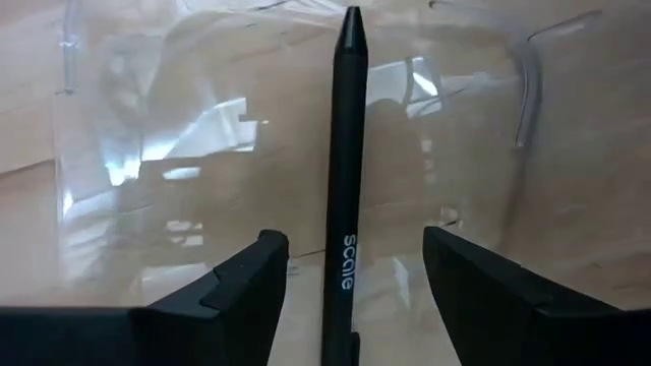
How far left or right should I steer the arm to line up with the black stick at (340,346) in centimetres? Use a full sentence. Answer: In the left-right direction, the black stick is displaced from the claw by 0.6cm left.
How much should the hand move up or down, in its own frame, to line up with the black stick in centimetres? Use a full sentence. Answer: Seen from the wrist camera, the black stick sits off the gripper axis vertically, at 3.1cm down.
